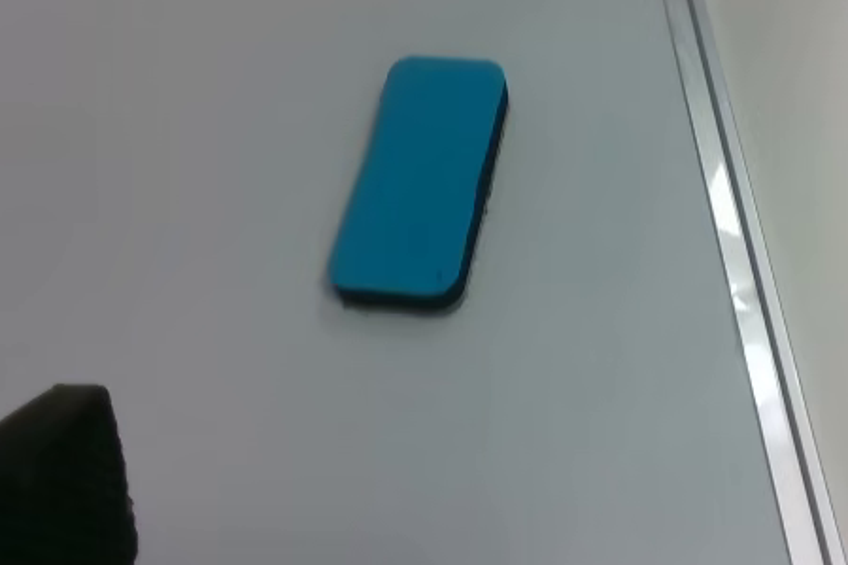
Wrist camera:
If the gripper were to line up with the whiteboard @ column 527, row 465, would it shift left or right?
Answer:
left
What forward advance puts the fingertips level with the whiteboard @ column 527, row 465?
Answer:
21.9 cm
